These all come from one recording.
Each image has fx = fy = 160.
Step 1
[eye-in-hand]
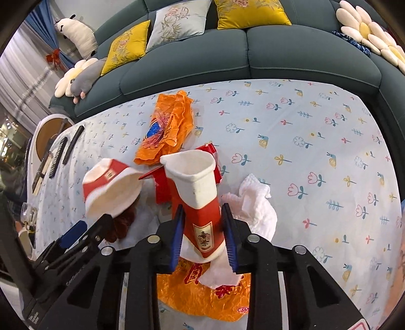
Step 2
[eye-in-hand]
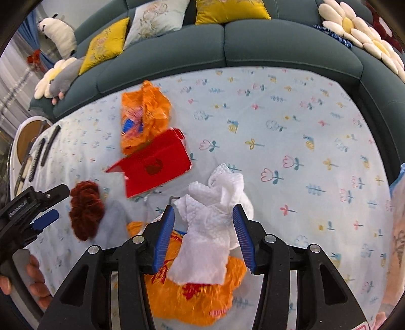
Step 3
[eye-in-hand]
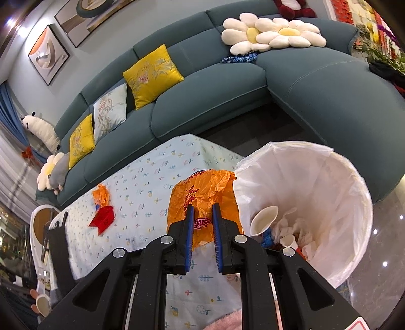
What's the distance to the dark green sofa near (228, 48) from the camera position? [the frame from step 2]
46.7cm.
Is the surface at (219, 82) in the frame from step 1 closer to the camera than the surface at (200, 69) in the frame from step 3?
Yep.
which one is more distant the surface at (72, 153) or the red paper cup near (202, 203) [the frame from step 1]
The surface at (72, 153).
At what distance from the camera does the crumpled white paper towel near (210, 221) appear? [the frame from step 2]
12.1cm.
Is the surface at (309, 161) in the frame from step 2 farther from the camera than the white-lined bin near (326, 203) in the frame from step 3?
Nope.
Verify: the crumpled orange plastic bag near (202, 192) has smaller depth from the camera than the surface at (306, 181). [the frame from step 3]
Yep.
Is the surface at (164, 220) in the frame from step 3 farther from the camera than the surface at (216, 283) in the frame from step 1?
Yep.
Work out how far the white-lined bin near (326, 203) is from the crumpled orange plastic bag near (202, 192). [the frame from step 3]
29.1cm.
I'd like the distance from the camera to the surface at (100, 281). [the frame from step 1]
4.3cm.
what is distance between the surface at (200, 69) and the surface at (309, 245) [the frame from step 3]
122.8cm.
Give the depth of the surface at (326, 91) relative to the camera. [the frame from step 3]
35.0cm.
